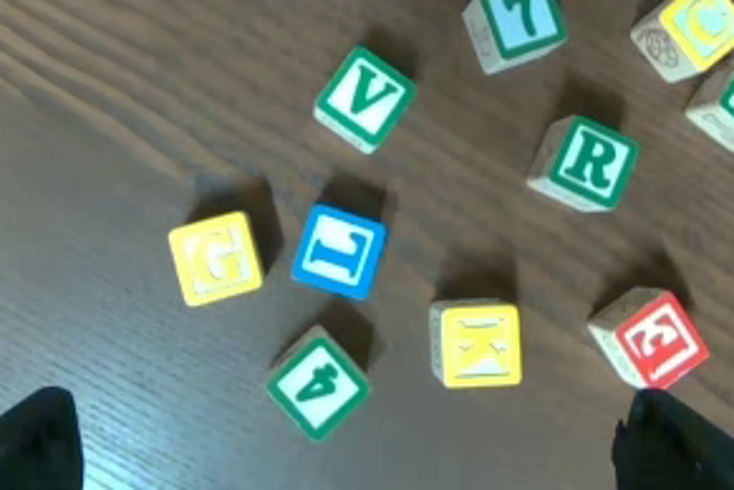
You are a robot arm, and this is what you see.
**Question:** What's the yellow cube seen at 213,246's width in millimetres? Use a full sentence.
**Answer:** The span of the yellow cube seen at 213,246 from edge to edge is 31 mm.

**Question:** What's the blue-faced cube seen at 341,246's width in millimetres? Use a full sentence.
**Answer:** The span of the blue-faced cube seen at 341,246 from edge to edge is 30 mm.

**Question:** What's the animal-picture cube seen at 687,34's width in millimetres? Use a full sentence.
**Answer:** The span of the animal-picture cube seen at 687,34 from edge to edge is 40 mm.

